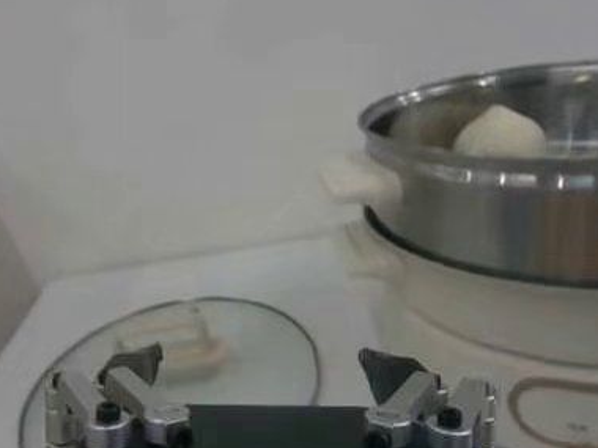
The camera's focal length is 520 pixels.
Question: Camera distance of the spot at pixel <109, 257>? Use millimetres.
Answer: about 719 millimetres

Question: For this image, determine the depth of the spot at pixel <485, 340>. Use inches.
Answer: about 13.3 inches

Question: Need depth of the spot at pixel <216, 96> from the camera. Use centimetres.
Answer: about 64.9 centimetres

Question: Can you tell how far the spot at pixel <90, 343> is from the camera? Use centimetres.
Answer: about 54.6 centimetres

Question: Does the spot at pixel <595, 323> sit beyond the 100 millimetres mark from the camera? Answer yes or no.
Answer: yes

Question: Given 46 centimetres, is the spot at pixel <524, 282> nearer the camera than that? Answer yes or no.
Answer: yes

